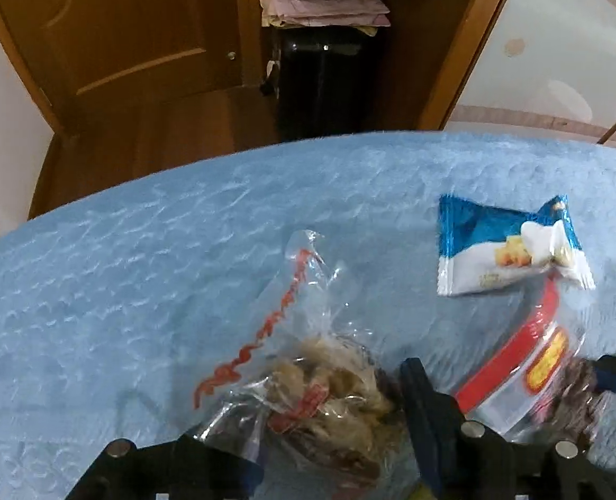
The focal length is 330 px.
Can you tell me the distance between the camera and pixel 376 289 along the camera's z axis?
132mm

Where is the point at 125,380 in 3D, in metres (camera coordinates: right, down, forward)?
(-0.079, 0.052, 0.114)

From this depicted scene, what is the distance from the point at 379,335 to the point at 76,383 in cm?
13.8

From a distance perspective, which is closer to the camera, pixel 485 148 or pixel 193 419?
pixel 193 419

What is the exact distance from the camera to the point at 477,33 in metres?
0.43

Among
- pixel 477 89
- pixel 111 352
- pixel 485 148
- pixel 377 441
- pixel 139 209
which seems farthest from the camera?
pixel 477 89

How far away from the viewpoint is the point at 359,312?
0.419 ft

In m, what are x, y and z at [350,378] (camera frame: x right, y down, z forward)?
(0.013, 0.041, 0.097)

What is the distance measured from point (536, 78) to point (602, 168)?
0.58m

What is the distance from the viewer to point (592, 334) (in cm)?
12.3

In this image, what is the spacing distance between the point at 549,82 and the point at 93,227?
894mm

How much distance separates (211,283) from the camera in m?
0.13

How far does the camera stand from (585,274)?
0.10m

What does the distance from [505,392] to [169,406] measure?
130 millimetres

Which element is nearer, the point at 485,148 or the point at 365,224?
the point at 365,224

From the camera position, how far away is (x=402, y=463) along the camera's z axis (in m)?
0.10

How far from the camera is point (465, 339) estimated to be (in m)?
0.12

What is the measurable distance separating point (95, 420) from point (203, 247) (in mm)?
93

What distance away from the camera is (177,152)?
3.342 feet

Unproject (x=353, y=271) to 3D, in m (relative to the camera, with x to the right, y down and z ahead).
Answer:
(0.019, 0.009, 0.135)

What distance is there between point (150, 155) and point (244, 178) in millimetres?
1055

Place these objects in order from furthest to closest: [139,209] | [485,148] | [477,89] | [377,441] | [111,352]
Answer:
1. [477,89]
2. [485,148]
3. [139,209]
4. [111,352]
5. [377,441]

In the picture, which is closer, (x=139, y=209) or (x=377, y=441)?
(x=377, y=441)
